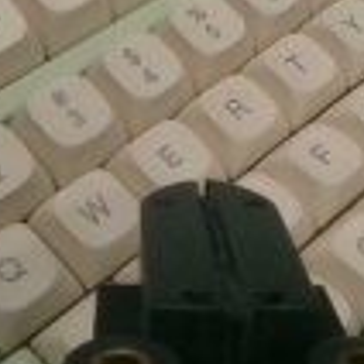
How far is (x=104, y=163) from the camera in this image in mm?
146

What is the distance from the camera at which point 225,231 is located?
8.4cm

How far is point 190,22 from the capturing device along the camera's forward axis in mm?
160

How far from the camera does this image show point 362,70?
168 mm

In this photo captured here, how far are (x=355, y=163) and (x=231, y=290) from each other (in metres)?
0.08

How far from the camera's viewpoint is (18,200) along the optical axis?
0.437 feet

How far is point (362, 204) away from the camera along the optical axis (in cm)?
14.7

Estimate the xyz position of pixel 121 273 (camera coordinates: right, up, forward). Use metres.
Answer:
(-0.011, -0.016, 0.133)

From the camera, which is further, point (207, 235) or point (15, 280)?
point (15, 280)

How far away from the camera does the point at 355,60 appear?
167 mm

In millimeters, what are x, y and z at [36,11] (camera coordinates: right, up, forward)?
(-31, 36, 155)

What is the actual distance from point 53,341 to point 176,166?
0.136 feet

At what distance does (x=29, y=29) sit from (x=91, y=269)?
0.175 ft

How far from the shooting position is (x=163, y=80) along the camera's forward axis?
15.1 centimetres

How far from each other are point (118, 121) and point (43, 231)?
1.08 inches

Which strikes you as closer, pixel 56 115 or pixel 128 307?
pixel 128 307

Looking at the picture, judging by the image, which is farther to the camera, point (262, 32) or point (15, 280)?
point (262, 32)
